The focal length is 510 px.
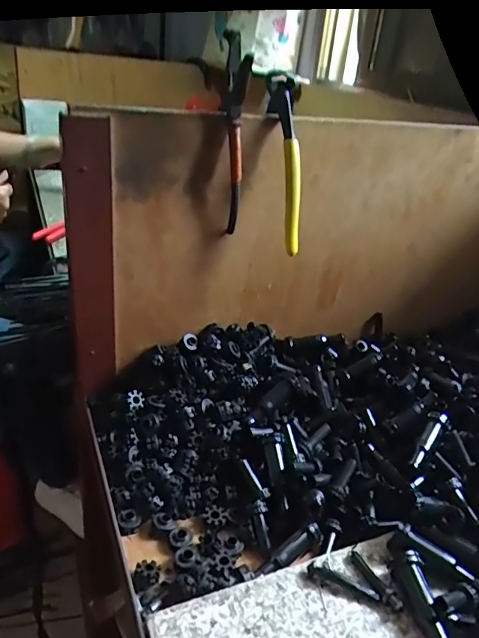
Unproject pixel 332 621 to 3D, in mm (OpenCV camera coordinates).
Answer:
(62, 201, 336)

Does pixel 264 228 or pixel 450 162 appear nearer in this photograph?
pixel 264 228

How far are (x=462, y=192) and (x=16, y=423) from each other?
0.924 m

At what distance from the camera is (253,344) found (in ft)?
1.760

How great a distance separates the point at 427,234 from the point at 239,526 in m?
0.419

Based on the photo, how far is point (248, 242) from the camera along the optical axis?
0.512 m

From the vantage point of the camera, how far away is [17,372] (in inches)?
36.44

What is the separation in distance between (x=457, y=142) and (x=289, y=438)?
1.268ft

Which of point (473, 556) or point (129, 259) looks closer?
point (473, 556)

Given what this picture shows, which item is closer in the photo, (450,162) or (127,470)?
(127,470)

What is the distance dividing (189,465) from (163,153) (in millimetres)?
267

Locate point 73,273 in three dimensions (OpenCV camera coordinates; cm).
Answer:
(-15.1, -4.1, 46.0)

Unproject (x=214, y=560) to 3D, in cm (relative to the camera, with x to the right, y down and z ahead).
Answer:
(-1.8, 18.2, 38.1)

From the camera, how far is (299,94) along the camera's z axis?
125.8 cm

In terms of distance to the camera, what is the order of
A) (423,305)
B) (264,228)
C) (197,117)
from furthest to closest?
(423,305)
(264,228)
(197,117)

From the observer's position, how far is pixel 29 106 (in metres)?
1.441

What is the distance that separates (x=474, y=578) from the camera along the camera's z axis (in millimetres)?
360

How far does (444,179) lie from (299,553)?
44.3cm

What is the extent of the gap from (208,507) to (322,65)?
1.281 meters

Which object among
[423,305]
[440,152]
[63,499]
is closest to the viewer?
[440,152]

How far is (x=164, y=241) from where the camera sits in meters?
0.462

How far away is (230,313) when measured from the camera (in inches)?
21.65

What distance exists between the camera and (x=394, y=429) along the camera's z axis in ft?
1.591
